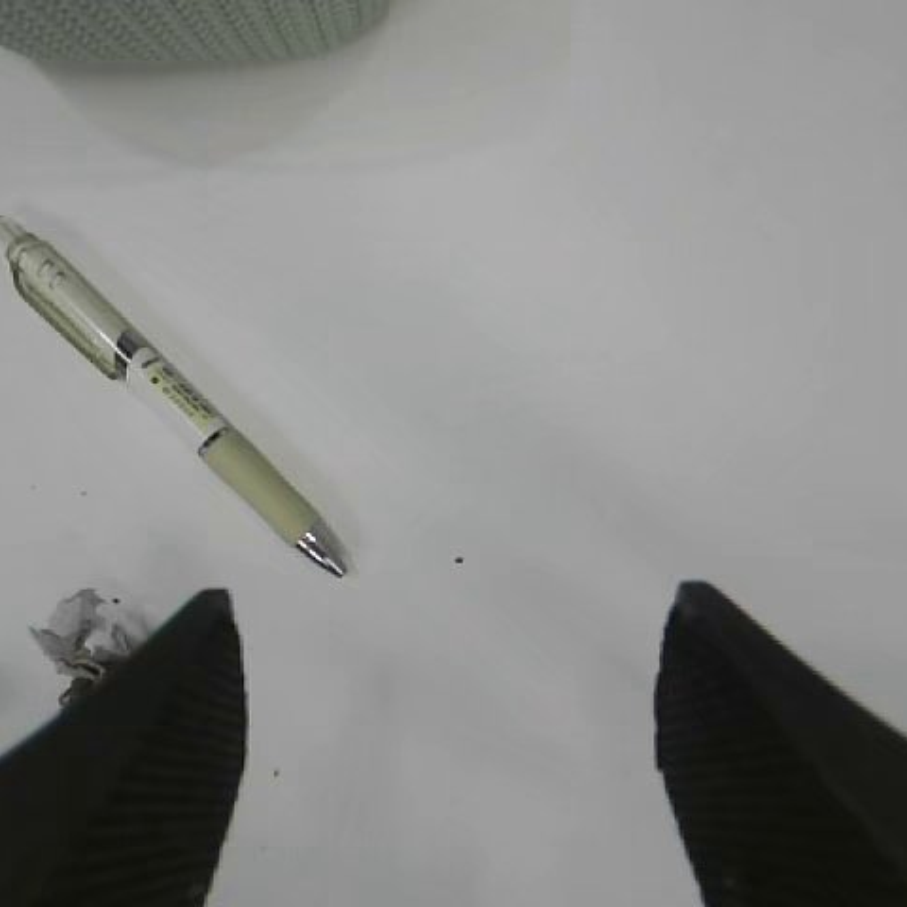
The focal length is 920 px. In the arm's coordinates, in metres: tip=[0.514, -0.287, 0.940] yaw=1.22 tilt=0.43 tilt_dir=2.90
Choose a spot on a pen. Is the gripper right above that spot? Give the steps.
Pen: pixel (57, 291)
Where the gripper would land: (460, 504)
Error right in the image ≈ -0.117 m
Error up in the image ≈ 0.063 m
Image right, in the arm's axes = (cos(yaw), sin(yaw)) = (cos(1.22), sin(1.22)) = (0.344, 0.939)
Image up, in the arm's axes = (-sin(yaw), cos(yaw)) = (-0.939, 0.344)
Move = error right × image right + error up × image up = -0.117 × (0.344, 0.939) + 0.063 × (-0.939, 0.344) = (-0.099, -0.088) m
New position = tip + move = (0.514, -0.287) + (-0.099, -0.088) = (0.415, -0.375) m
Length of the move = √((-0.099)² + (-0.088)²) = 0.132 m
Lined up (within 0.02 m)? 0.132 ≥ 0.02, so no
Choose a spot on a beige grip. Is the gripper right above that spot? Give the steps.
Beige grip: pixel (233, 458)
Where the gripper would land: (460, 504)
Error right in the image ≈ -0.065 m
Error up in the image ≈ 0.015 m
Image right, in the arm's axes = (cos(yaw), sin(yaw)) = (cos(1.22), sin(1.22)) = (0.344, 0.939)
Image up, in the arm's axes = (-sin(yaw), cos(yaw)) = (-0.939, 0.344)
Move = error right × image right + error up × image up = -0.065 × (0.344, 0.939) + 0.015 × (-0.939, 0.344) = (-0.036, -0.056) m
New position = tip + move = (0.514, -0.287) + (-0.036, -0.056) = (0.478, -0.343) m
Length of the move = √((-0.036)² + (-0.056)²) = 0.067 m
Lined up (within 0.02 m)? 0.067 ≥ 0.02, so no
